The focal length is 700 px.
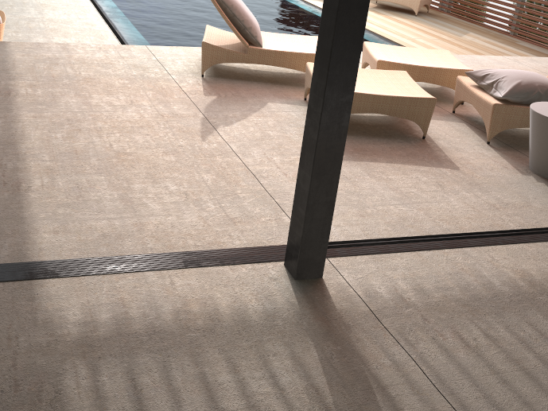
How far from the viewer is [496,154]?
15.5ft

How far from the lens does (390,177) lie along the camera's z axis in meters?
4.11

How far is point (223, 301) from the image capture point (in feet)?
8.85

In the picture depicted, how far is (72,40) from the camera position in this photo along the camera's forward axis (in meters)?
7.34

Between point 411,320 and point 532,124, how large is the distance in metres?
2.16

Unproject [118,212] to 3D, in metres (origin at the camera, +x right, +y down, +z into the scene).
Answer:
(-0.73, 0.03, 3.27)

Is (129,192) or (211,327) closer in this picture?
(211,327)

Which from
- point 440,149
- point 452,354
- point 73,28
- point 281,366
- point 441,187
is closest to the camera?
point 281,366

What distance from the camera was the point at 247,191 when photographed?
367 cm

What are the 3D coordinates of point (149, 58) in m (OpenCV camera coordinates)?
(-1.06, -1.26, 5.89)

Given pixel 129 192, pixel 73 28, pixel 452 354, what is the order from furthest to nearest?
pixel 73 28 > pixel 129 192 > pixel 452 354

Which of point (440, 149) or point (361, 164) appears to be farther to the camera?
point (440, 149)

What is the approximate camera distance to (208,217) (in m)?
3.35

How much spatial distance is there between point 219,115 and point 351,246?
1.82 metres

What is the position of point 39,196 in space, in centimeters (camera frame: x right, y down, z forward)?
(-112, -4, 330)

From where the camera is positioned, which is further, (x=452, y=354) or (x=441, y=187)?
(x=441, y=187)

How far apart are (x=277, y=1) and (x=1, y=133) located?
8.24m

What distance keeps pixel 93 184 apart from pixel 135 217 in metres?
0.40

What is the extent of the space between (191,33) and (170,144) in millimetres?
4613

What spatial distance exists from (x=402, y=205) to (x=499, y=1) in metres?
8.44

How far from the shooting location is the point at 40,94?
4.67m

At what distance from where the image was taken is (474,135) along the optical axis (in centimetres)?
505

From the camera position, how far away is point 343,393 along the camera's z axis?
7.67 ft
